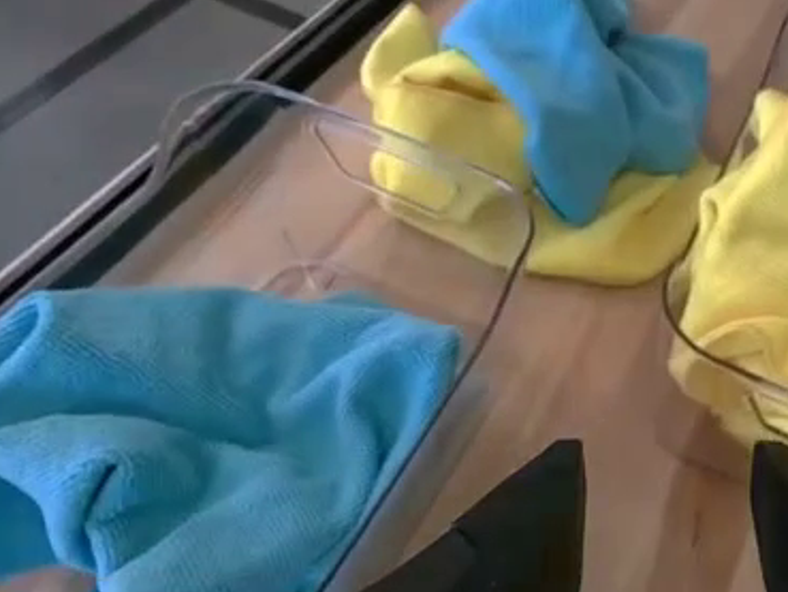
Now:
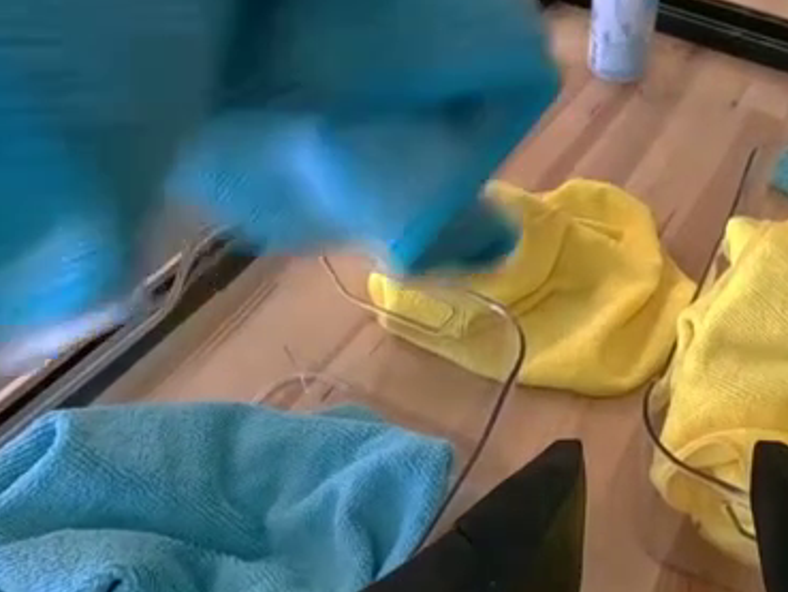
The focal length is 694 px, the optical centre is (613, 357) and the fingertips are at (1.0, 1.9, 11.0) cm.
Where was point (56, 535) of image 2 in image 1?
[47, 420]
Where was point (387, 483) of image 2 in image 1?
[390, 371]
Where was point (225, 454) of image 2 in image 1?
[221, 341]
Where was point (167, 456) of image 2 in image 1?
[159, 342]
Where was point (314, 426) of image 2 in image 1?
[315, 313]
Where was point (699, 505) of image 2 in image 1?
[720, 397]
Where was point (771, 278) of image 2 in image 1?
out of view
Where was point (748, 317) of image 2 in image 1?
[777, 198]
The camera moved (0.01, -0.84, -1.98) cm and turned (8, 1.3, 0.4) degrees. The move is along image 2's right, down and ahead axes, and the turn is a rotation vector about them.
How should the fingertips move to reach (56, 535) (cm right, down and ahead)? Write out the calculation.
In image 1: (47, 420)
Lens distortion: small
Without the rotation = (47, 420) rotated by (-8, -1.3, -0.4) degrees = (7, 526)
Parallax in x = 7 - 56 = -49 px
Pixels from centre = 7 - 613 = -606 px
Depth = (focal length * move right - pixels from centre * move ahead) / parallax = (694 * 0.01 - (-606) * (-1.98)) / (-49) = (6.94 - 1199.88) / (-49) = -1192.94 / (-49) = 24.3 cm
Right of the camera ≈ -19.8 cm
Down from the camera ≈ 6.3 cm
Offset = (right, down, depth) - fingertips = (-19.8, 6.3, 24.3) - (1.0, 1.9, 11.0) = (-20.8, 4.4, 13.3) cm
Between the fingers? no
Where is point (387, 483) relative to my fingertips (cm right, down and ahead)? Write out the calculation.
In image 1: (390, 371)
Lens distortion: small
Without the rotation = (390, 371) rotated by (-8, -1.3, -0.4) degrees = (370, 471)
Parallax in x = 370 - 387 = -17 px
Pixels from centre = 370 - 613 = -243 px
Depth = (focal length * move right - pixels from centre * move ahead) / parallax = (694 * 0.01 - (-243) * (-1.98)) / (-17) = (6.94 - 481.14) / (-17) = -474.2 / (-17) = 27.9 cm
Right of the camera = (x - centre x) * depth / focal length = (387 - 613) * 27.9 / 694 = -9.1 cm
Down from the camera = (y - centre y) * depth / focal length = (483 - 357) * 27.9 / 694 = 5.1 cm
Offset = (right, down, depth) - fingertips = (-9.1, 5.1, 27.9) - (1.0, 1.9, 11.0) = (-10.1, 3.2, 16.9) cm
Between the fingers? no
